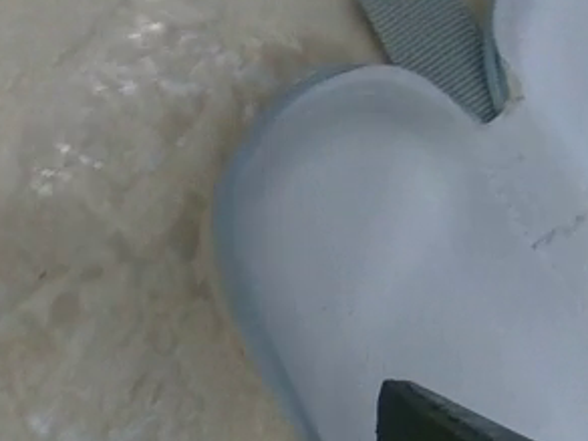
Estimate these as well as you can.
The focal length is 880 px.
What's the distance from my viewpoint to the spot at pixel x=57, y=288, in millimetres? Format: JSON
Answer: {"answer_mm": 196}
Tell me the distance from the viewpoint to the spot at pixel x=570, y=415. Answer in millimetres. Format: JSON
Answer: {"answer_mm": 219}
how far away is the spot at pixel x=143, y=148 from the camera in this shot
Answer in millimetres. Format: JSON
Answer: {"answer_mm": 197}
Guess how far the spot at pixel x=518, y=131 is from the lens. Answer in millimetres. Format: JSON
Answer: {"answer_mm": 207}
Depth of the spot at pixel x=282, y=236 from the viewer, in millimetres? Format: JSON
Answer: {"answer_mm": 196}
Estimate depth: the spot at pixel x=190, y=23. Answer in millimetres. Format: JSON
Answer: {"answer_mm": 197}
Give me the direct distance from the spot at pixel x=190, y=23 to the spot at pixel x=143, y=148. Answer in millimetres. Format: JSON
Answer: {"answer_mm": 30}
